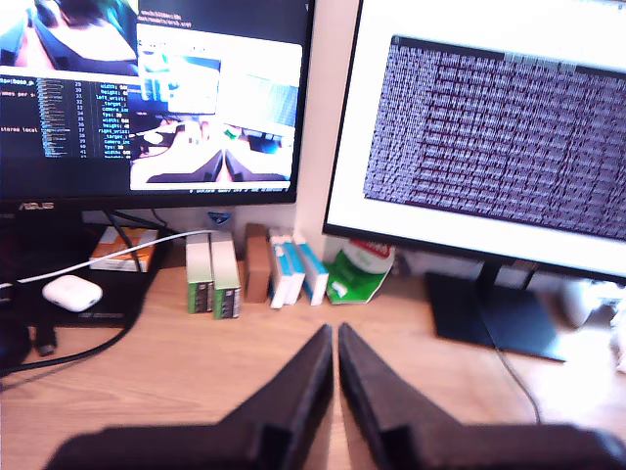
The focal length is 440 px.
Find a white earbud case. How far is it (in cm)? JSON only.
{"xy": [71, 291], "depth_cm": 54.3}
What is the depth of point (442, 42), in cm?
50.8
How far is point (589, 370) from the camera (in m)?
0.596
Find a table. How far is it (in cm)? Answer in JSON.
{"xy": [195, 362], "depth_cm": 51.0}
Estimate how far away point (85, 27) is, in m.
0.467
